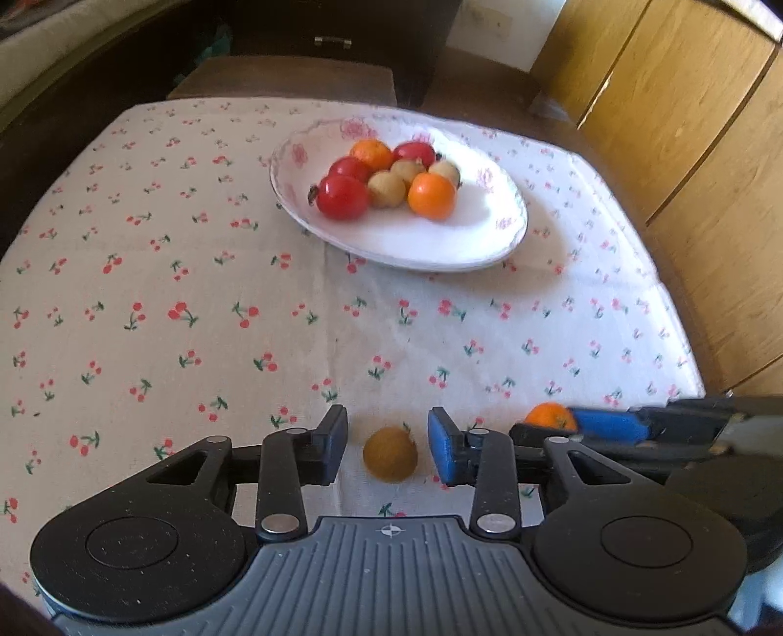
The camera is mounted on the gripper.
what is distance of the brown fruit to the camera
(Unit: mm) Return JSON.

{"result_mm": 153}

How wide is the brown fruit, so I know how far to open the claw? (Unit: mm) Return JSON.

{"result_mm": 25}

Please give distance of the cloth at (196, 294) from the brown fruit at (390, 454). (Unit: mm) Return JSON.

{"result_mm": 137}

